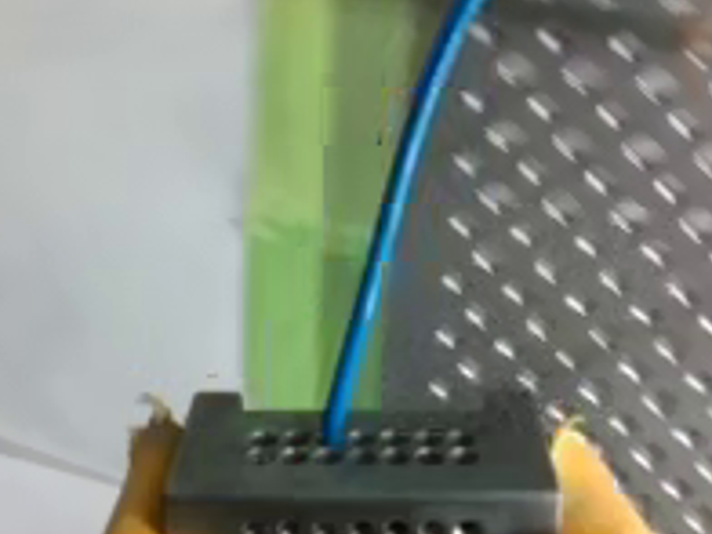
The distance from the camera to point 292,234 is 365 mm.
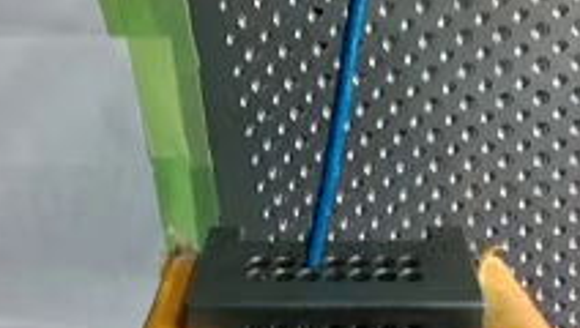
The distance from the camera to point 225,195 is 527 mm.
